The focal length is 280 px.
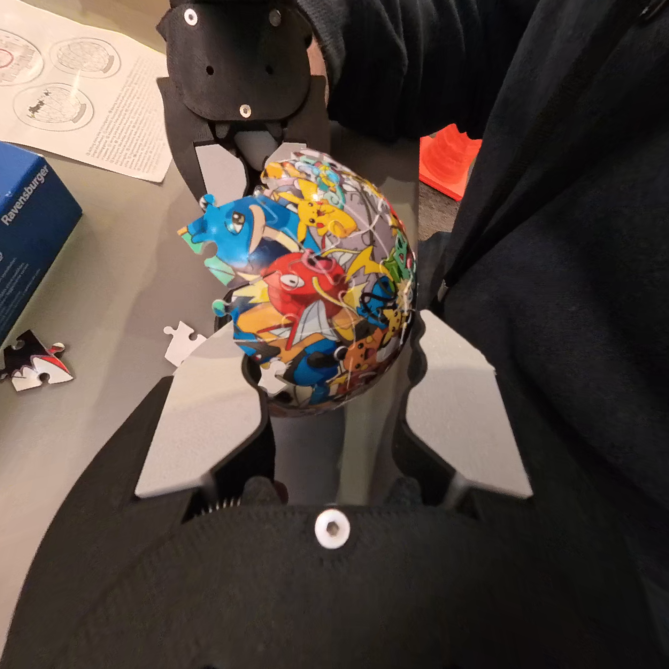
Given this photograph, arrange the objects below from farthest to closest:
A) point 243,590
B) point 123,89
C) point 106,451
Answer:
point 123,89 → point 106,451 → point 243,590

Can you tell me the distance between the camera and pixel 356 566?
0.04 meters

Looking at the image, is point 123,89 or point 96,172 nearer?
point 96,172

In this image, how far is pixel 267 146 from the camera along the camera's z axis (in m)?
0.18

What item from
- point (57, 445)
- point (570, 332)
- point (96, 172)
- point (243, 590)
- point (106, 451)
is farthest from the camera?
point (96, 172)

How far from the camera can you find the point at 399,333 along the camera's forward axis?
10.8cm

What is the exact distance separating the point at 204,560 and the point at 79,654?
0.02 metres

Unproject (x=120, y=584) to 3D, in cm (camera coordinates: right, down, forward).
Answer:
(-3.3, 3.8, 4.3)

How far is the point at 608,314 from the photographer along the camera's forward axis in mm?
120

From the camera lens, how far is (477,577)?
0.142 ft

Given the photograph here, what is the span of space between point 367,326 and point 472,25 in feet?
1.11

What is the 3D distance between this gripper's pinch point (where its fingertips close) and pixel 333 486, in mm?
127

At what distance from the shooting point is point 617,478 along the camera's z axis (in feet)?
0.41

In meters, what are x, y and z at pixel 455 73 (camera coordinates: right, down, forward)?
(0.117, -0.251, 0.270)

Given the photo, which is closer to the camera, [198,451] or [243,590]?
[243,590]

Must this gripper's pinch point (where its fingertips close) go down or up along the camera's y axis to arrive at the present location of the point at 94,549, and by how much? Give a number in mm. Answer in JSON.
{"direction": "down", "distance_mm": 49}

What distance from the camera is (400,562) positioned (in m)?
0.04

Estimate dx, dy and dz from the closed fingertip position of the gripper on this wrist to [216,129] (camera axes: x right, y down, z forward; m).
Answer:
(-0.068, -0.107, 0.018)

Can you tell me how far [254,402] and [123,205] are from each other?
227 mm

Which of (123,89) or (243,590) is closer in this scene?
(243,590)

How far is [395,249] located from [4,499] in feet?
0.76

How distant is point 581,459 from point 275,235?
0.570ft

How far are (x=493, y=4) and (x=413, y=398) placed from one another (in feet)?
1.21

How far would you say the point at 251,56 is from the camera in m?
0.14

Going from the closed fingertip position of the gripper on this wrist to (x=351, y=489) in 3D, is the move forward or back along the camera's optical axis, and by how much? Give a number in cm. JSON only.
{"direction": "forward", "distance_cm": 5.5}

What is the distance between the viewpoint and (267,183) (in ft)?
0.29

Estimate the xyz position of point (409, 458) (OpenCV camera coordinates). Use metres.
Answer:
(0.019, 0.031, 0.070)
